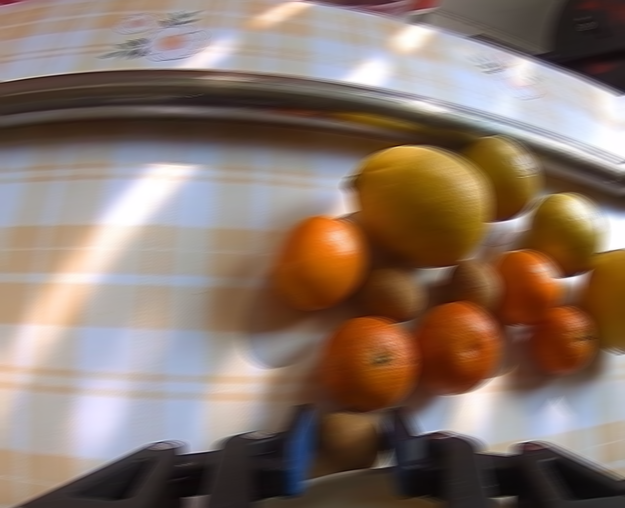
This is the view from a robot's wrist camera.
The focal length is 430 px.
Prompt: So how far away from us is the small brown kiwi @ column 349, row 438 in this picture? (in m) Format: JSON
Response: {"answer_m": 0.134}

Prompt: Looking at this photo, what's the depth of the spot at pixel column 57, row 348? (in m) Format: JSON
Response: {"answer_m": 0.159}

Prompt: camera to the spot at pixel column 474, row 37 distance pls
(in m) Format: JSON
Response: {"answer_m": 1.174}

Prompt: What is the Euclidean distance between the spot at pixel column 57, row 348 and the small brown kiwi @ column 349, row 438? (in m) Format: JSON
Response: {"answer_m": 0.128}

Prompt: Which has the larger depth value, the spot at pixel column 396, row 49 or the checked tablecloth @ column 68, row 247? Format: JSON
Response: {"answer": "spot at pixel column 396, row 49"}

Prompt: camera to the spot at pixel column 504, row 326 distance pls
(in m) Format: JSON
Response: {"answer_m": 0.209}

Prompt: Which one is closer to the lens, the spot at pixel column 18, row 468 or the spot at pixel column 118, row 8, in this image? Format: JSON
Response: {"answer": "spot at pixel column 18, row 468"}

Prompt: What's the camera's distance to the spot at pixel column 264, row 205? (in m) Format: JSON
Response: {"answer_m": 0.209}

